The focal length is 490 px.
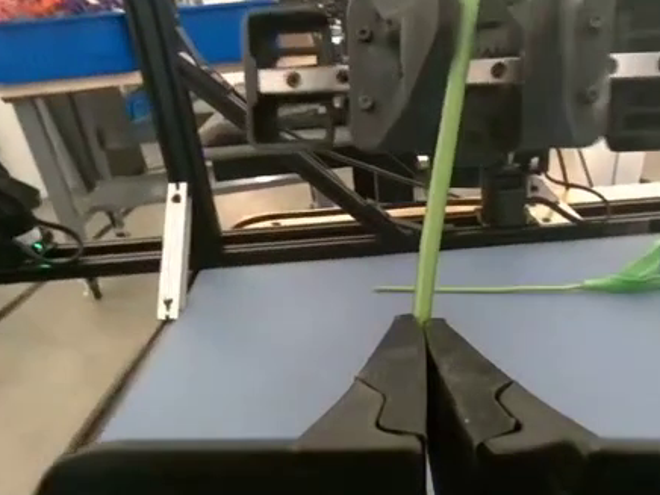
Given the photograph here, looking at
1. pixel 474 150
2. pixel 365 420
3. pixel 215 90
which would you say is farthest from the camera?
pixel 215 90

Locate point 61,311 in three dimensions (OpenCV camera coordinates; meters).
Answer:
(-1.229, 0.293, 2.352)

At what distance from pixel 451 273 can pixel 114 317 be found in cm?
204.1

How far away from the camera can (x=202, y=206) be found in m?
0.565

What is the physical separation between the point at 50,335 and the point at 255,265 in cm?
193.6

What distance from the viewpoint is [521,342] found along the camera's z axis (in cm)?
38.6

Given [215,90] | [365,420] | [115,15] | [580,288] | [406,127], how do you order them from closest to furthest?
1. [365,420]
2. [406,127]
3. [580,288]
4. [215,90]
5. [115,15]

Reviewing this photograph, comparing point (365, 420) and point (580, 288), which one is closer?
point (365, 420)

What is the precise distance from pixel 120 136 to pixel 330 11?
2.852 m

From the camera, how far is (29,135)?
6.870 ft

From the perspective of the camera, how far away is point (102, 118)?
270.6 centimetres

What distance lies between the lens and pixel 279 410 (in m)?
0.355

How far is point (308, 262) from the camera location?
22.59 inches

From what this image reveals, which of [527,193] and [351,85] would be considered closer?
[351,85]

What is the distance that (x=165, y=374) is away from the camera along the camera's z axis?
0.414m

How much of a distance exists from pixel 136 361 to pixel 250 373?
11.0 cm

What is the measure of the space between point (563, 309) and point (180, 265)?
0.379 meters

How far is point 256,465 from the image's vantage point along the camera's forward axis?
0.113ft

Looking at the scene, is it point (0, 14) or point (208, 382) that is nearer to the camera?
point (208, 382)

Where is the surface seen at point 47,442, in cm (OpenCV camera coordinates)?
(-84.2, 58.6, 152.5)

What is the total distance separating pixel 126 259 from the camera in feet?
1.997

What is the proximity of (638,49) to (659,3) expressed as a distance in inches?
0.61

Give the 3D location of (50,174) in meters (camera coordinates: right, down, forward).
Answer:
(-1.178, -0.308, 2.184)
